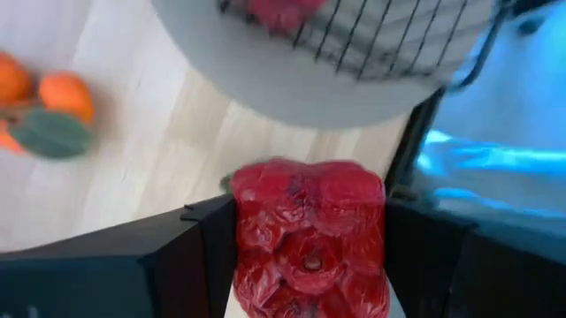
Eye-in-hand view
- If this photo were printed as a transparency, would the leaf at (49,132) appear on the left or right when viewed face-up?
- Left.
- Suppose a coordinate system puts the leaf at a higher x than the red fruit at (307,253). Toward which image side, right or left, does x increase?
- Left.
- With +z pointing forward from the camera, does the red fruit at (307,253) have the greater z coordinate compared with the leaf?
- No.
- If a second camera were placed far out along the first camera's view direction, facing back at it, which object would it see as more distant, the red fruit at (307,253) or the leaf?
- The red fruit.
